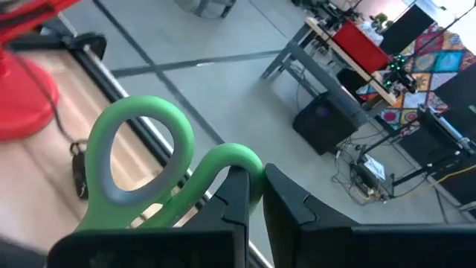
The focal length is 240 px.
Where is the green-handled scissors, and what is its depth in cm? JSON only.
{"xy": [117, 205], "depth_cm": 10.5}
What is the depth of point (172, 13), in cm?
277.0
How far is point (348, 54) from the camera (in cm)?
238.9
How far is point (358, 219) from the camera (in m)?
2.252
